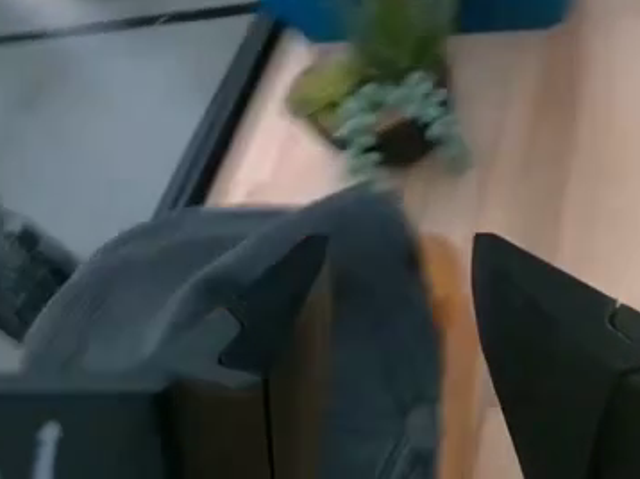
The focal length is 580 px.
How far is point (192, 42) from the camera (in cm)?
225.4
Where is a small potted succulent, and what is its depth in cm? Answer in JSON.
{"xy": [369, 93], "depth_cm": 34.8}
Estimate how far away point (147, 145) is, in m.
2.011
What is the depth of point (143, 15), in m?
2.553
